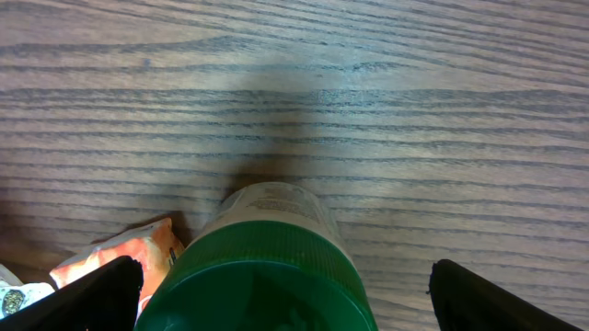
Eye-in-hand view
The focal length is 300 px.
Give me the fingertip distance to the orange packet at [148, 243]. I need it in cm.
7.1 centimetres
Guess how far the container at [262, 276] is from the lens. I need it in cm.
6.8 centimetres
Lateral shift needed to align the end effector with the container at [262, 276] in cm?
left 0.6 centimetres
